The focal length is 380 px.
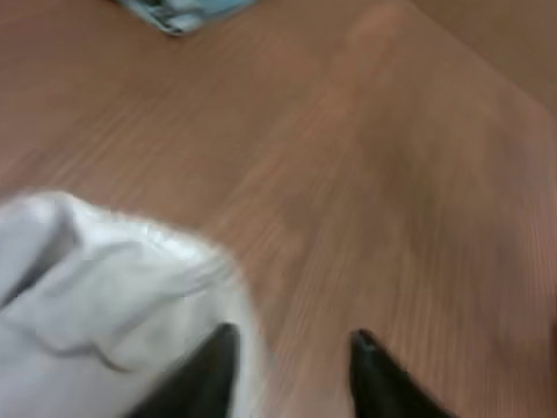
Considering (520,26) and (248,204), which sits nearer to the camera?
(248,204)

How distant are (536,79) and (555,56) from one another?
0.143 ft

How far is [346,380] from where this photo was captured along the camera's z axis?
26.0 cm

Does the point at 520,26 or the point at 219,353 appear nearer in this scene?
the point at 219,353

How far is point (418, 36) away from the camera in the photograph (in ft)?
1.869

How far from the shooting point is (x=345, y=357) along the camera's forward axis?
10.54 inches

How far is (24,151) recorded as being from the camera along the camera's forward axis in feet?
0.834

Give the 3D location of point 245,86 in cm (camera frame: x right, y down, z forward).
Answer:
(-3.1, -11.8, 36.6)

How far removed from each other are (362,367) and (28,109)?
0.289 metres

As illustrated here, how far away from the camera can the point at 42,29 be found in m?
0.306

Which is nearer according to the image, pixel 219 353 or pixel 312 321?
pixel 219 353

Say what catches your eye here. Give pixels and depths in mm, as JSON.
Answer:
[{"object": "beige cloth", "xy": [77, 314], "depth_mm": 218}]

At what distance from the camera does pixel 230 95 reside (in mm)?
351

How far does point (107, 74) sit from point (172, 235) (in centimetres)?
14.9

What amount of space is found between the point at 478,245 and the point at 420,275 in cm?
9.9

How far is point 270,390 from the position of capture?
0.781ft

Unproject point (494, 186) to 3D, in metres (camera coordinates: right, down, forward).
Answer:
(0.268, -0.028, 0.451)

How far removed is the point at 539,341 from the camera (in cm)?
35.1
